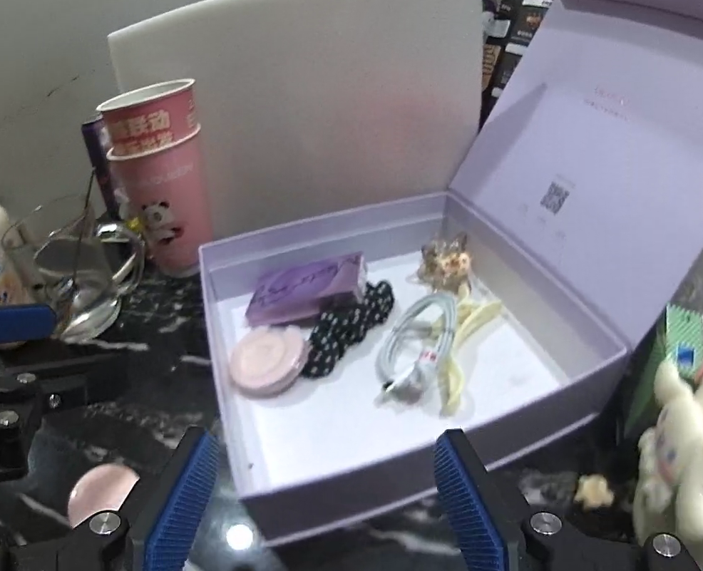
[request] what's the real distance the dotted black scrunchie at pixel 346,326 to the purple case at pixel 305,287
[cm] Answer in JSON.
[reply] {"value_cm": 4.8}
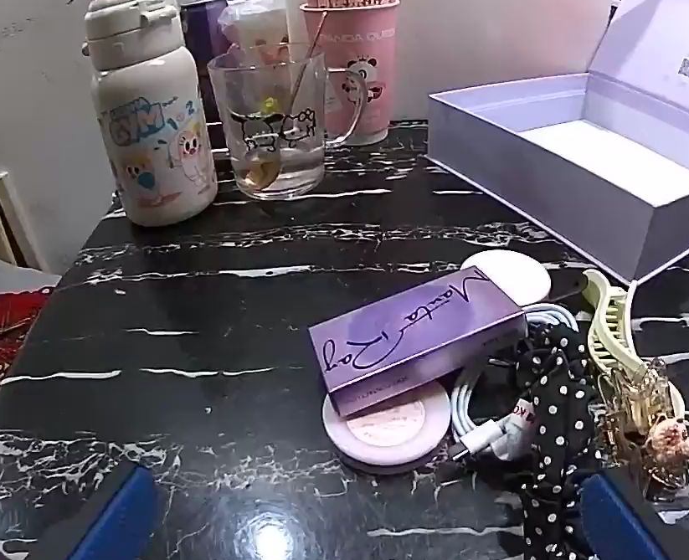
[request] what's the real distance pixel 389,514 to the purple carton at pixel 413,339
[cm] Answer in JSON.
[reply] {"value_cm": 7.3}
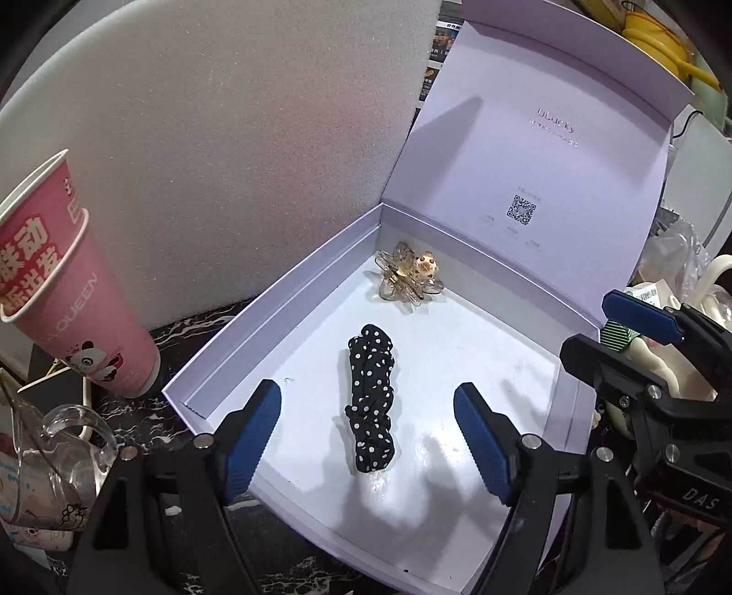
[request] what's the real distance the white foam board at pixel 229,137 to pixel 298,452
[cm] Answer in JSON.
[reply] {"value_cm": 19.8}
